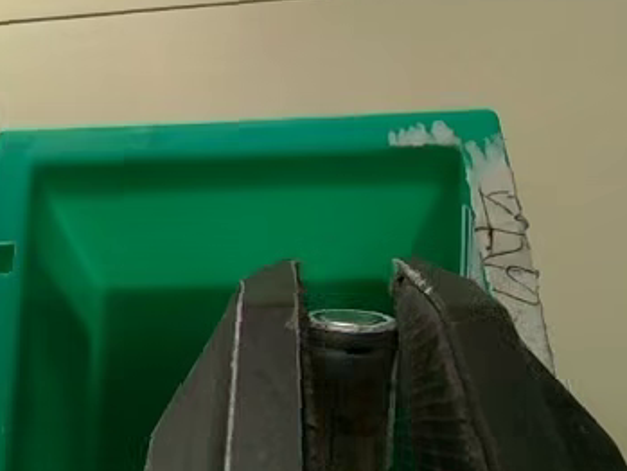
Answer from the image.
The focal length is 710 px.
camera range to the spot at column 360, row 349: 9.4cm
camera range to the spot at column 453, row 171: 16.4cm
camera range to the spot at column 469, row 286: 8.5cm
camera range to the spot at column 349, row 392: 9.4cm
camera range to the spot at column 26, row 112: 24.8cm
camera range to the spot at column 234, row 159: 15.9cm
